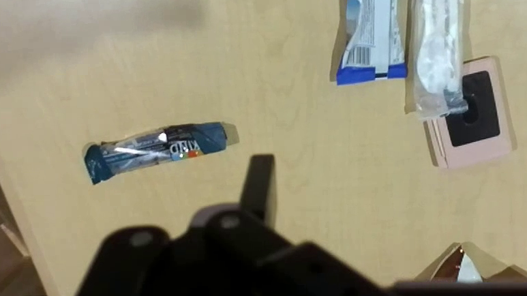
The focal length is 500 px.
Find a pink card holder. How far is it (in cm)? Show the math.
Pixel: (491, 142)
Opposite edges: (424, 122), (505, 105)
Apparent size = sqrt((505 - 424)^2 + (122 - 105)^2) = 83 px
Physical size ≈ 8.4 cm
Depth = focal length * physical size / apparent size = 500 * 8.4 / 83 = 50.6 cm
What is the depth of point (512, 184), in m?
0.563
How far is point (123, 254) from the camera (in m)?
0.101
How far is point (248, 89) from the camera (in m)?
0.539
